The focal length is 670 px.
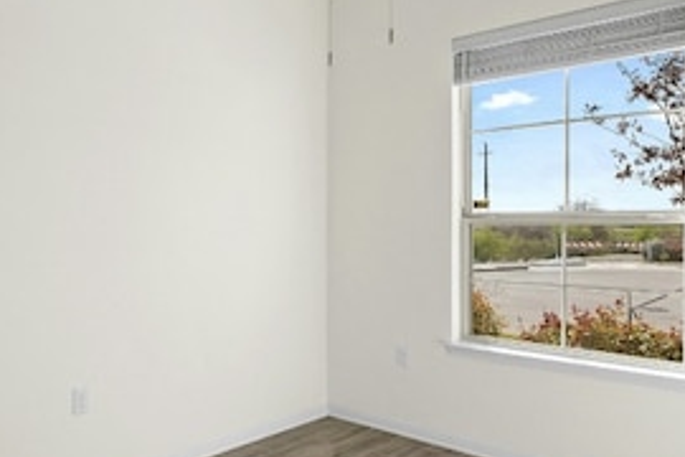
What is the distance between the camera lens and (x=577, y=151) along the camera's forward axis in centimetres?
342

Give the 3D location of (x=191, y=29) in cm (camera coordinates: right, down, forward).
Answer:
(-80, -103, 336)

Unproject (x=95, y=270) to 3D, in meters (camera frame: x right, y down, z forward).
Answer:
(-1.14, 0.19, 2.91)

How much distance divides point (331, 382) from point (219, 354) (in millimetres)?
973

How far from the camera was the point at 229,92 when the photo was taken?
11.7ft

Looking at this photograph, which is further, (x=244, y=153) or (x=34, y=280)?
(x=244, y=153)

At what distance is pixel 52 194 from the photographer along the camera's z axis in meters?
2.74

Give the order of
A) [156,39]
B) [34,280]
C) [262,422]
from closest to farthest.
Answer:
[34,280], [156,39], [262,422]

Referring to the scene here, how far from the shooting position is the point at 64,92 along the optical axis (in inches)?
109

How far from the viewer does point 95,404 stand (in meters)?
2.92

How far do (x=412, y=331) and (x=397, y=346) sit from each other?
145 millimetres

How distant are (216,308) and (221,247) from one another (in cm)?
33

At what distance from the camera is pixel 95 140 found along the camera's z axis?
290 cm

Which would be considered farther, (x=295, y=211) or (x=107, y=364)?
(x=295, y=211)

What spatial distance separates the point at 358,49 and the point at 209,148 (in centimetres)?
121

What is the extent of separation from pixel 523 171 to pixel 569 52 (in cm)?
62

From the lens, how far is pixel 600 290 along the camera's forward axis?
3367 millimetres

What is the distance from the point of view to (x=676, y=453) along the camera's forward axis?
9.96 feet

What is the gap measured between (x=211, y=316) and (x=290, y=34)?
174 centimetres

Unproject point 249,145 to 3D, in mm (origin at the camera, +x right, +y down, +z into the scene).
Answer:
(-544, -464, 3707)

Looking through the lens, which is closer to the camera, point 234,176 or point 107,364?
point 107,364

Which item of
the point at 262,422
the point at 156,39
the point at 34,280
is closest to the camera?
the point at 34,280

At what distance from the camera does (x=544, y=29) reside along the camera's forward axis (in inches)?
133
